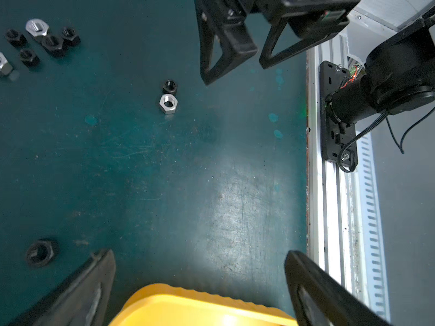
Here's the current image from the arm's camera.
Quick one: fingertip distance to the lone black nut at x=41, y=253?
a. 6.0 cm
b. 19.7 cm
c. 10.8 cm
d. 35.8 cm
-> b
